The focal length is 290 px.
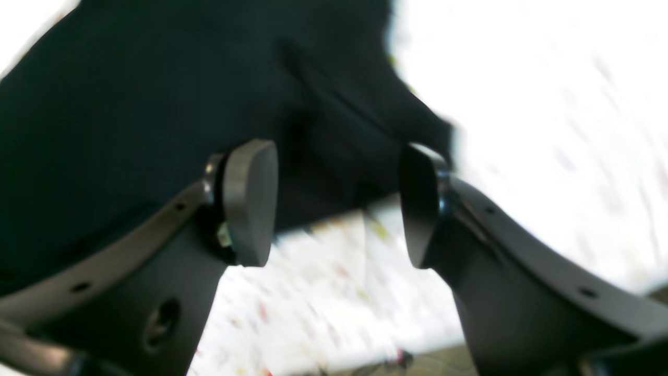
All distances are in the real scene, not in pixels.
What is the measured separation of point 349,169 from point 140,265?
162 millimetres

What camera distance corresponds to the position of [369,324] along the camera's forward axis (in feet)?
0.747

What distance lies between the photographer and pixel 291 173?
0.225 metres

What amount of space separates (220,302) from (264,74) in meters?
0.210

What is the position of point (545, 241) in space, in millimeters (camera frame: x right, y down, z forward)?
(140, 35, 189)

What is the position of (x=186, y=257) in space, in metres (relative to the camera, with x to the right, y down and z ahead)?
(-0.038, 0.018, 0.073)

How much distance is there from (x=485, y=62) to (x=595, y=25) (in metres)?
0.063

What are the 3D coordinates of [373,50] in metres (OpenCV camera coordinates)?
(0.029, -0.100, 0.209)

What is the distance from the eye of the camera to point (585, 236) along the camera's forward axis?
182 millimetres

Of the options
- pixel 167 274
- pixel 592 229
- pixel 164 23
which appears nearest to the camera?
pixel 167 274

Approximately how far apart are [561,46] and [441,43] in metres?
0.072

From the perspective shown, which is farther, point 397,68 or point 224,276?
point 224,276

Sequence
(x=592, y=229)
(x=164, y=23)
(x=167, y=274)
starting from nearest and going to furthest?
(x=167, y=274) < (x=592, y=229) < (x=164, y=23)

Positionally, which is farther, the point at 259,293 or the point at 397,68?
the point at 259,293

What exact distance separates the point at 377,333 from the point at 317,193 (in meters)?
0.121

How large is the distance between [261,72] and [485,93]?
15.7cm

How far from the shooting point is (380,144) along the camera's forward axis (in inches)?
7.55

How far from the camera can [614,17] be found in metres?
0.167

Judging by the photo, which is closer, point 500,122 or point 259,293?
point 500,122

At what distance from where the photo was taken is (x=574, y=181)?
18.1cm

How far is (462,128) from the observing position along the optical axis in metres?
0.197

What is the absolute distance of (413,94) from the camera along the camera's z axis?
20.4 cm

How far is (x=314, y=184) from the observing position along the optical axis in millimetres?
228
